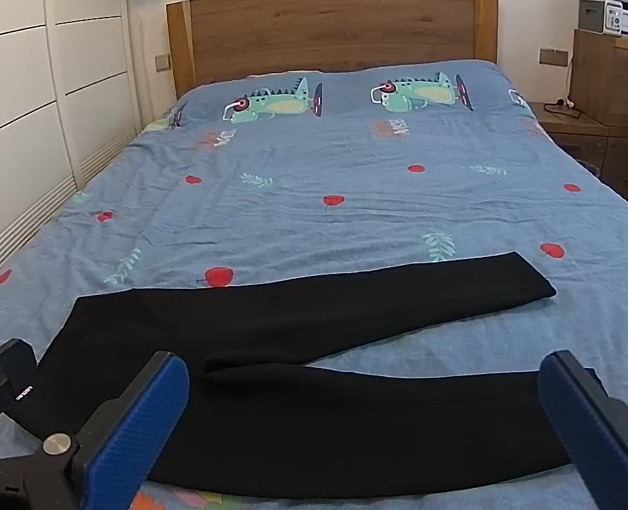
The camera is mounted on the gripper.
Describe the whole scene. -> A bedroom is seen from the foot of a bed with a wooden headboard and a blue patterned cover. A pair of black pants is spread out across the bed, with two blue-padded gripper fingers in front. White cabinet doors are on the left, and wooden furniture with a light-coloured device on top is on the right.
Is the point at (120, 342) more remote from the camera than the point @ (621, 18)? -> nope
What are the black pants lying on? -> The black pants are lying on the bed.
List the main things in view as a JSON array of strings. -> ["bed", "wooden headboard", "blue patterned bed cover", "black pants", "blue-padded gripper fingers", "white cabinet doors", "wooden furniture", "light-coloured device", "wall sockets or switches"]
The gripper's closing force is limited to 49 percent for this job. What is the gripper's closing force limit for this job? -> 49 percent
